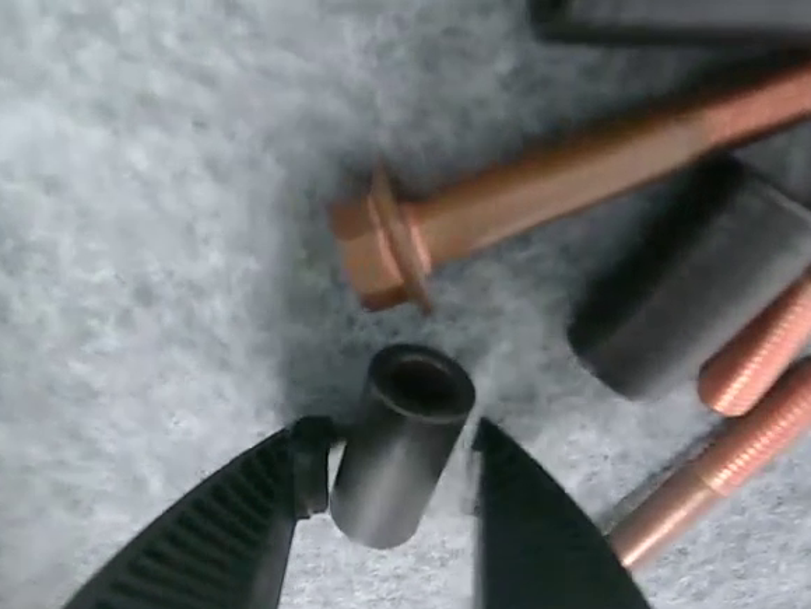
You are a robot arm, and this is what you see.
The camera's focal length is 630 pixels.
Prompt: Not the length, the width: how wide is the short black sleeve @ (x=400, y=447)?
Response: Roughly 17 millimetres

Prompt: What is the maximum extent of the short black sleeve @ (x=400, y=447)?
Response: Roughly 38 millimetres

Prompt: From this vantage point, how far off is the short black sleeve @ (x=400, y=447)?
Response: Roughly 100 millimetres

Prompt: Range to the copper bolt @ (x=544, y=181)?
Response: Roughly 80 millimetres

